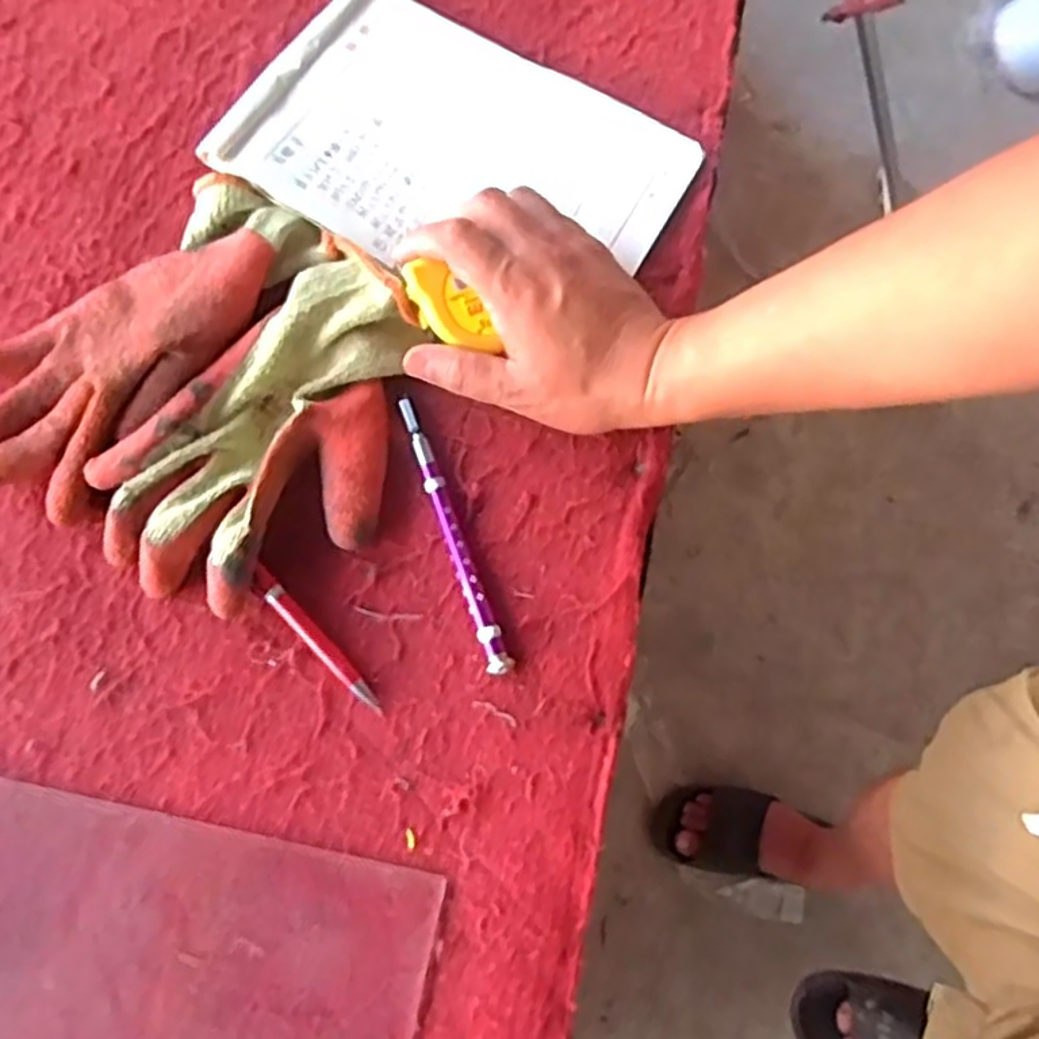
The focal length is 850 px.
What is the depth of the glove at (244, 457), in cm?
47.4
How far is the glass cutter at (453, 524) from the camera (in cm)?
47.5
